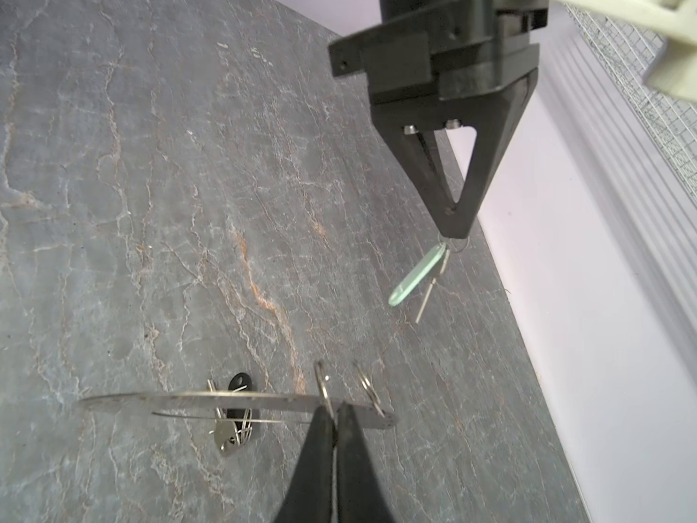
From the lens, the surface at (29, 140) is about 23.9 cm away.
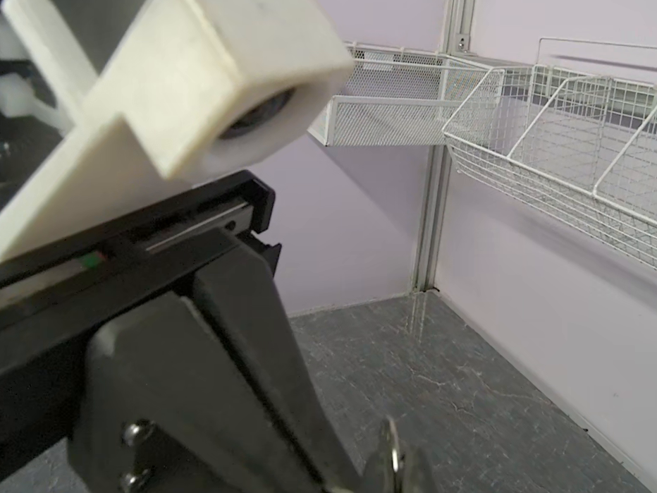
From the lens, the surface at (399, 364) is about 67.5 cm away.
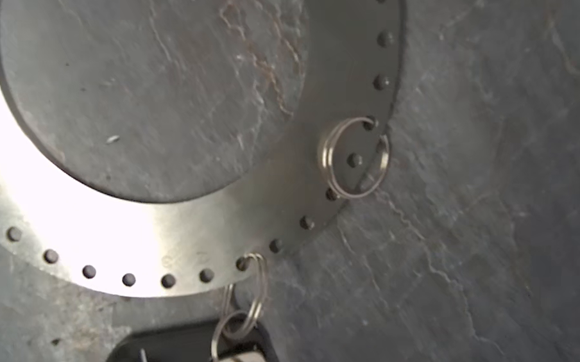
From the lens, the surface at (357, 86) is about 13.1 cm away.
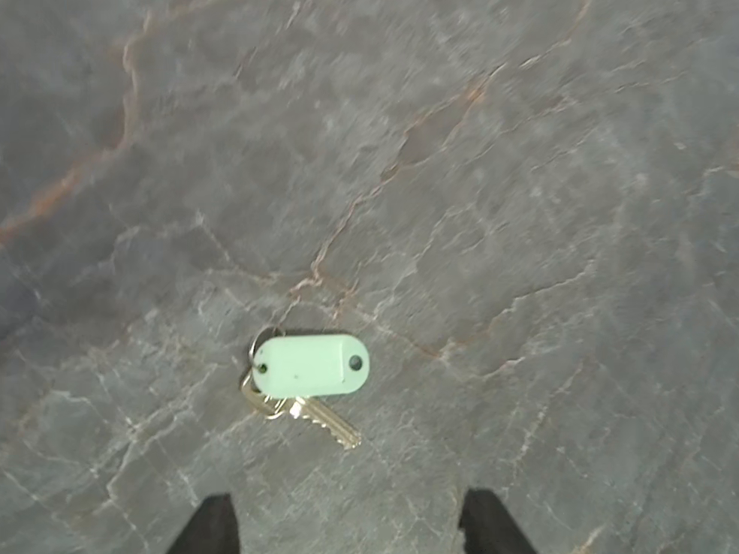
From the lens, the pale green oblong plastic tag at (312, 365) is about 20.8 cm away.
